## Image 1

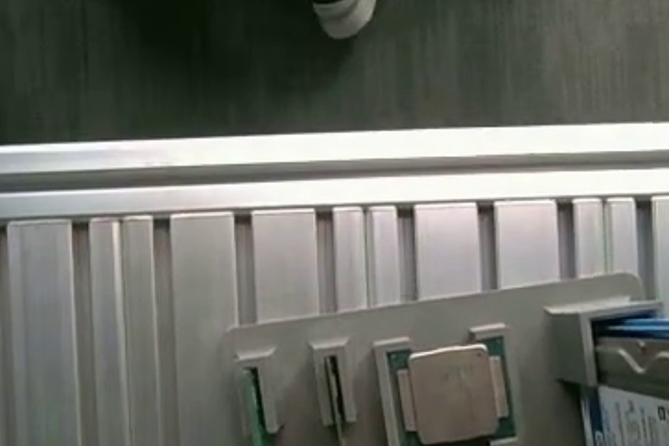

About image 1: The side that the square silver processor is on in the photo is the right.
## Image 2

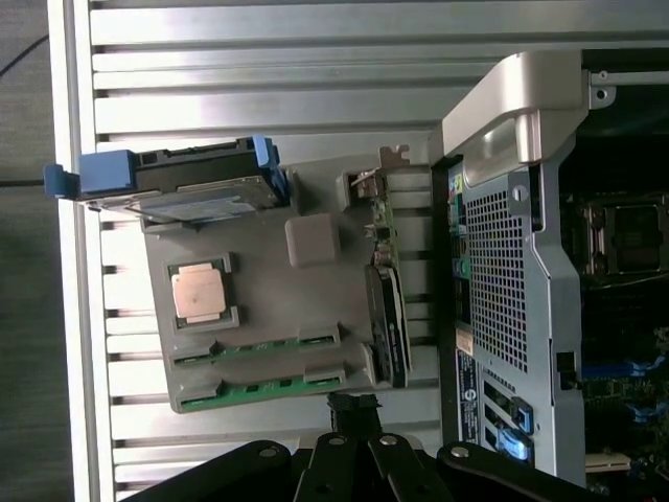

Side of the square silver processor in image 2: left.
